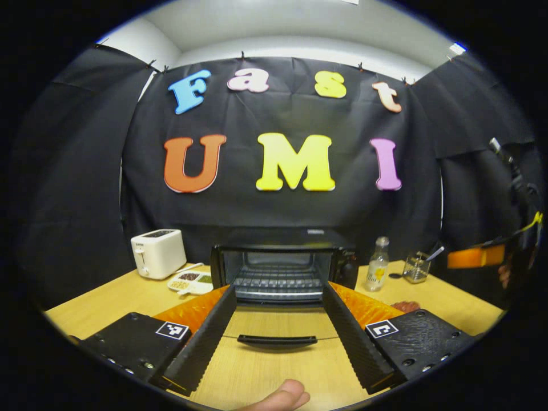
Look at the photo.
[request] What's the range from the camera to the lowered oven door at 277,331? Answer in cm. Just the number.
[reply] 29.1
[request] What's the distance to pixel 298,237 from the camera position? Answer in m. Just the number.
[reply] 0.449
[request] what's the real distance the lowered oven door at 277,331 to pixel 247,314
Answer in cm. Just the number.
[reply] 9.6
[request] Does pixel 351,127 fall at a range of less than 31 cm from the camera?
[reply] Nope
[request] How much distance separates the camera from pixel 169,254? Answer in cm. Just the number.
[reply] 53.2
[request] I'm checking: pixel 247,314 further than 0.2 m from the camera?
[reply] Yep
